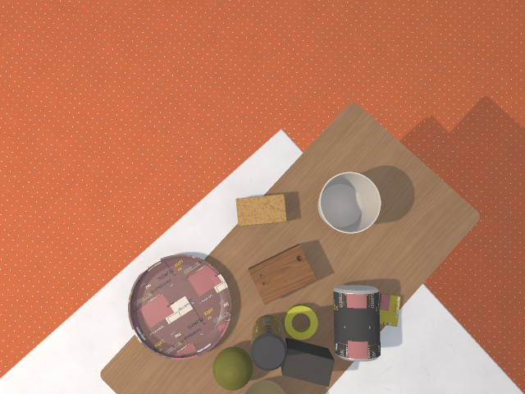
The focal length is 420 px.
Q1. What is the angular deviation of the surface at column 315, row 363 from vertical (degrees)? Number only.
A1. 90

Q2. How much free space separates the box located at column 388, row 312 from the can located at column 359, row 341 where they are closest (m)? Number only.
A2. 0.014

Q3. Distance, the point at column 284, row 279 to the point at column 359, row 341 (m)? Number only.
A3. 0.152

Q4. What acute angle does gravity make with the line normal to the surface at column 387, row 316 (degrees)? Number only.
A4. 0

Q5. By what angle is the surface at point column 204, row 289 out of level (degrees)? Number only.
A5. 0

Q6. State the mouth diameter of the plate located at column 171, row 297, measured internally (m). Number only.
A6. 0.170

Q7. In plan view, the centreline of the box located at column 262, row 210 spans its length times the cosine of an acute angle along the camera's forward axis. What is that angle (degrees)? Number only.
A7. 85

